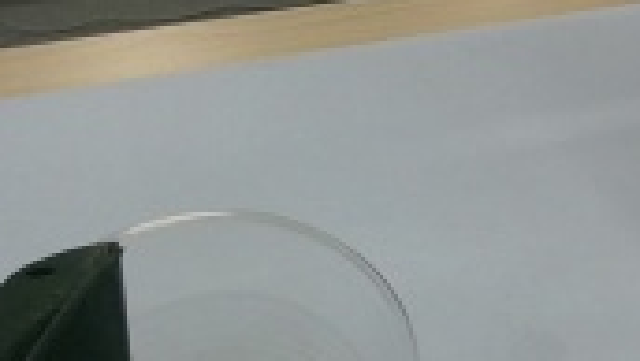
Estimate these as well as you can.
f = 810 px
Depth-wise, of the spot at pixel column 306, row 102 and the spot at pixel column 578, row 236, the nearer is the spot at pixel column 578, row 236.
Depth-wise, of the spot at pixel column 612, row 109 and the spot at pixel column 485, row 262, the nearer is the spot at pixel column 485, row 262.
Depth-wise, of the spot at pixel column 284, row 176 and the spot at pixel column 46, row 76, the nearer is the spot at pixel column 284, row 176.
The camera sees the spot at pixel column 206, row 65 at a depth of 39.2 cm.
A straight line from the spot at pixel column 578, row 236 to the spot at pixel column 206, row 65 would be 19.5 cm long.
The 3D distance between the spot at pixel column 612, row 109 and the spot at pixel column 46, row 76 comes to 25.7 cm.
